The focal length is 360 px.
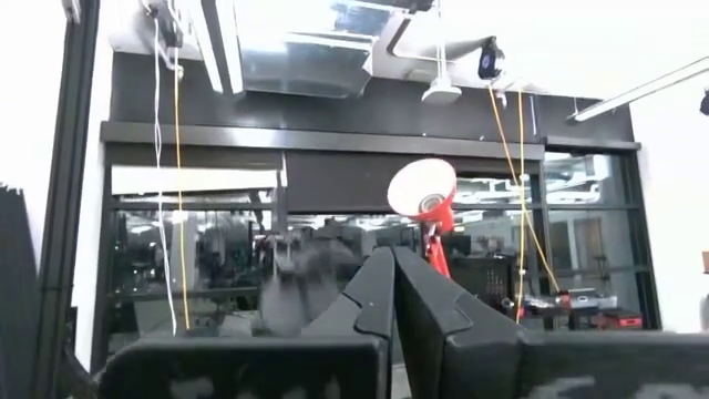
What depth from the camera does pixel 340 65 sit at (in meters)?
3.241

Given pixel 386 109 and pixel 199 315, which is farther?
pixel 386 109

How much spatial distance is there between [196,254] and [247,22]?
208.9 cm

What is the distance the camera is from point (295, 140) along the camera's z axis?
356.2 cm

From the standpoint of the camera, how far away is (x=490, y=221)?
4024mm

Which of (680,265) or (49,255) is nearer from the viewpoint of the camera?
(49,255)

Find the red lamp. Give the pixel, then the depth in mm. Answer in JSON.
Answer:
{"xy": [427, 193], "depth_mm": 617}

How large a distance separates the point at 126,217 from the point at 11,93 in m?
1.253

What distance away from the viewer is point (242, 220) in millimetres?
3478

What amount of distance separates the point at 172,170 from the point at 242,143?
27.26 inches

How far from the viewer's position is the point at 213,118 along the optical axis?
343.1 centimetres

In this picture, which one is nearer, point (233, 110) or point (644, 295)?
point (233, 110)

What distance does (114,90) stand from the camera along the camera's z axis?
3280 mm

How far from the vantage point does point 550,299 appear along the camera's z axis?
9.004ft

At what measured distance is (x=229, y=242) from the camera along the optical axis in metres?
3.428

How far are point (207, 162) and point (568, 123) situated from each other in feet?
13.874

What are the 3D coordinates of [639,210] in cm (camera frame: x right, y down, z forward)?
(355.5, 14.0, 452.7)

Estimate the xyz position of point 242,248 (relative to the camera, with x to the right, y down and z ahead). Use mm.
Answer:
(-1154, 479, 3441)
